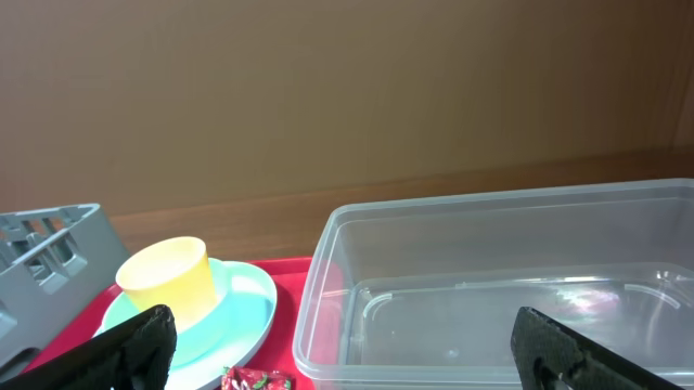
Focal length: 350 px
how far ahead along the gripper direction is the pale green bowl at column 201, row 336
0.159 m.

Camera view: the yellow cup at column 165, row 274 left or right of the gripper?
For the yellow cup at column 165, row 274, it's left.

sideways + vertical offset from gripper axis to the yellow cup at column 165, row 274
In the end effector's frame, pointing the fingers straight at the yellow cup at column 165, row 274 calls for a shift of 0.161 m to the left and 0.125 m down.

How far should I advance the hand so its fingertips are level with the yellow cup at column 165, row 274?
That'd be 0.182 m.

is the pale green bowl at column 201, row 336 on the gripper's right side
No.

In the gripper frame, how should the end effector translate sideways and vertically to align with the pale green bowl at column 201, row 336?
It's 0.129 m to the left and 0.175 m down.

